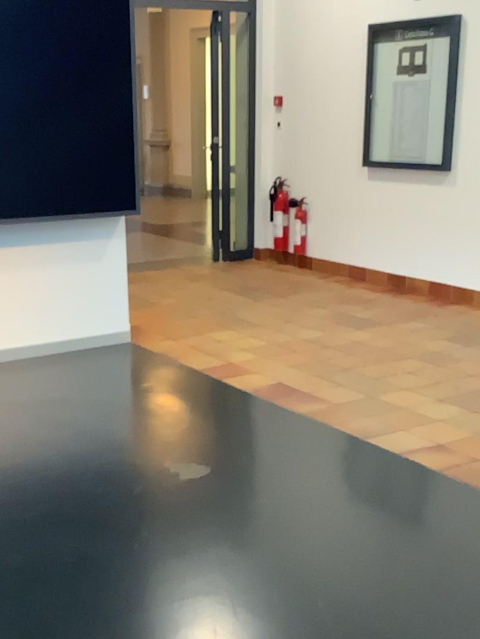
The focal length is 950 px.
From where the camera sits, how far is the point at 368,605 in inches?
116

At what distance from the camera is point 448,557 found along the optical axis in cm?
328

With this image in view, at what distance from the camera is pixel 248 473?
401 cm

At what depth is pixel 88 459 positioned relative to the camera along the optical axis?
4.12 m

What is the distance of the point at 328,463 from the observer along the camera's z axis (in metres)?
4.12

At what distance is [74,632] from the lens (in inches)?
109

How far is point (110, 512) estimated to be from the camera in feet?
11.8
